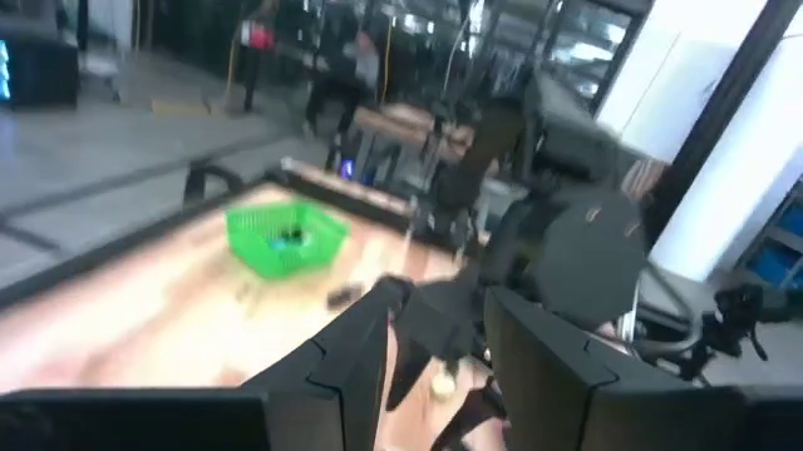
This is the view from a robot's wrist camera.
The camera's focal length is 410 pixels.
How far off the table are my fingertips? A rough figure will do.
10 in
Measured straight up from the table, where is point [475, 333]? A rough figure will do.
7 in
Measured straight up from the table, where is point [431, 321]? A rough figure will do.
7 in
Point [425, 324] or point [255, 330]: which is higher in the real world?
point [425, 324]
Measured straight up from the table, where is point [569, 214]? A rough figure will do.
11 in
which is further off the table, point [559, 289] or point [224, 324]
point [559, 289]
